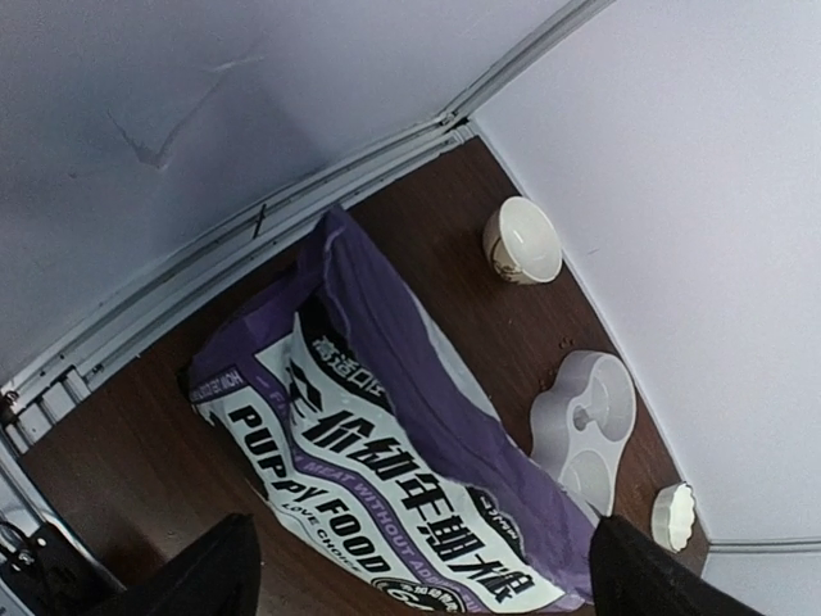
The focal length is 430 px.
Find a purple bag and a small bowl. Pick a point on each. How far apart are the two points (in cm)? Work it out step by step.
Purple bag: pixel (386, 461), depth ≈ 19.1 cm
Small bowl: pixel (520, 240), depth ≈ 57.4 cm
Offset across the image ≈ 23.1 cm
Depth offset = 57.4 - 19.1 = 38.3 cm
Distance = √(offset across the image² + depth offset²) = √(23.1² + 38.3²) = 44.7 cm
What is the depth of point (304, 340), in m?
0.153
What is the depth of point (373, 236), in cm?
47.2
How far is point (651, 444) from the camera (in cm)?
72.1
